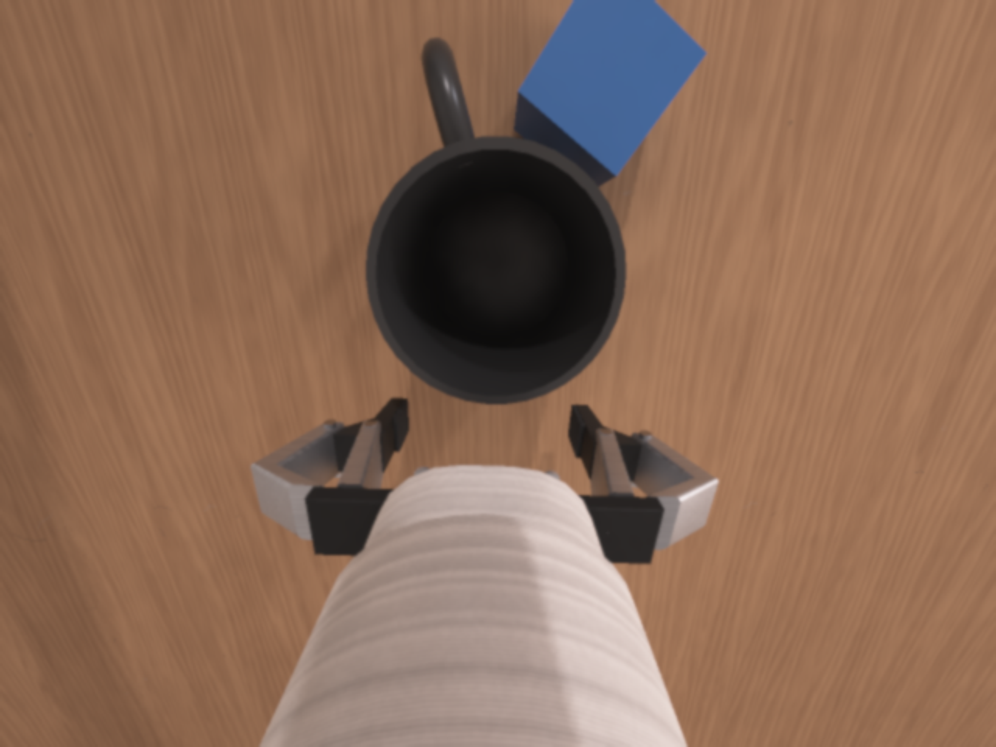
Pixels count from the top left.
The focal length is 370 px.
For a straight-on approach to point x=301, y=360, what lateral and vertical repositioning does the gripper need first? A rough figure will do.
107 millimetres to the left, 13 millimetres up

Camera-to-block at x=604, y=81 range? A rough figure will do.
126 millimetres

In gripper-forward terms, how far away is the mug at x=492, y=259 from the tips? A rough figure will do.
40 millimetres

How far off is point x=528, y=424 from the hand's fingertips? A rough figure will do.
54 millimetres

